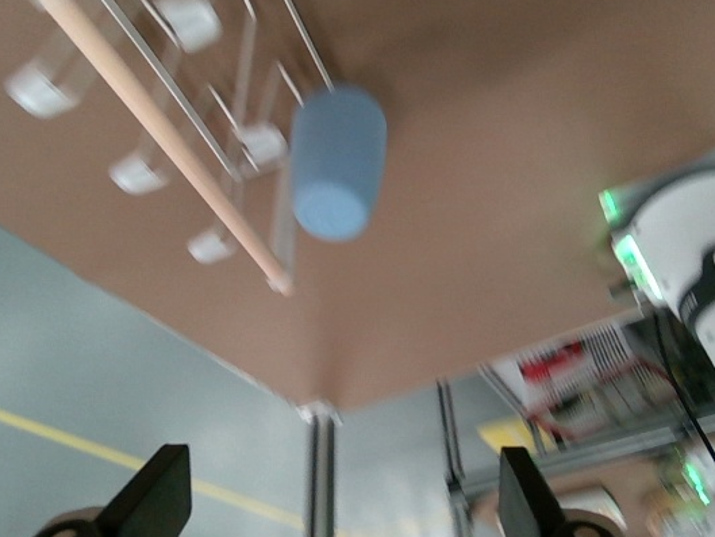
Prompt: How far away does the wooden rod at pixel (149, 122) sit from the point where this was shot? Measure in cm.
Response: approximately 20.5 centimeters

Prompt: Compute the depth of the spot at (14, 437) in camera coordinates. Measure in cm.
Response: approximately 186.6 centimeters

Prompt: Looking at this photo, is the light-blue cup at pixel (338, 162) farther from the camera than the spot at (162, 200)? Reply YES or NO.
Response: NO

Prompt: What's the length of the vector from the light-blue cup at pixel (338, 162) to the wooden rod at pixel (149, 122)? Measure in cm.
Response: approximately 17.4 centimeters

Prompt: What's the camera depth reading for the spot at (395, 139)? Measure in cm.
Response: approximately 50.7 centimeters

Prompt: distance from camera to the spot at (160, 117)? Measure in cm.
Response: approximately 20.7 centimeters

